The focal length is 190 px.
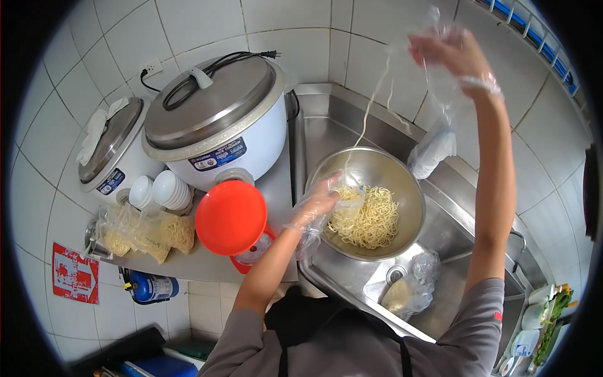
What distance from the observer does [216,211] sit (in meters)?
0.356

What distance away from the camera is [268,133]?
0.501m

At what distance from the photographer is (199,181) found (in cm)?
54.2

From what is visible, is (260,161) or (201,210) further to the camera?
(260,161)

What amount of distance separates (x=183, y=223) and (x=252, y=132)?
1.090 ft

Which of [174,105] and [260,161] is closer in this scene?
[174,105]

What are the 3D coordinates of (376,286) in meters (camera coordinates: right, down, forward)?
(0.346, 0.449, 0.803)

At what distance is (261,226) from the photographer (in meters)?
0.375

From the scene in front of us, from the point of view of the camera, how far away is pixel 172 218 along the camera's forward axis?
481 mm

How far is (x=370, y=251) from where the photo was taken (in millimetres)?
530

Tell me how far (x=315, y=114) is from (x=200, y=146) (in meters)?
0.587

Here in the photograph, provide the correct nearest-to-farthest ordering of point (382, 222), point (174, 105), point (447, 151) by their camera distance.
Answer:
point (174, 105)
point (447, 151)
point (382, 222)

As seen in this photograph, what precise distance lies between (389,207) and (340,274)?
265mm

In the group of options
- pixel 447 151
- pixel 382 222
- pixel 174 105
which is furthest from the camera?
pixel 382 222

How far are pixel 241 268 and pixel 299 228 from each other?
20.3 centimetres

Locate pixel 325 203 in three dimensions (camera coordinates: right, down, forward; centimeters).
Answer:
(4.3, 2.1, 39.1)

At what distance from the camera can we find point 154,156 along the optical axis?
346 millimetres

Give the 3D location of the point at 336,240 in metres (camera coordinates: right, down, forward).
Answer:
(0.094, 0.140, 0.558)

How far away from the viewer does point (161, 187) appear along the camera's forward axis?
18.96 inches

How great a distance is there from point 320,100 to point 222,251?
693 millimetres

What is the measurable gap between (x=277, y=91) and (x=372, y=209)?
435 millimetres

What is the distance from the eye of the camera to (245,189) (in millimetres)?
383
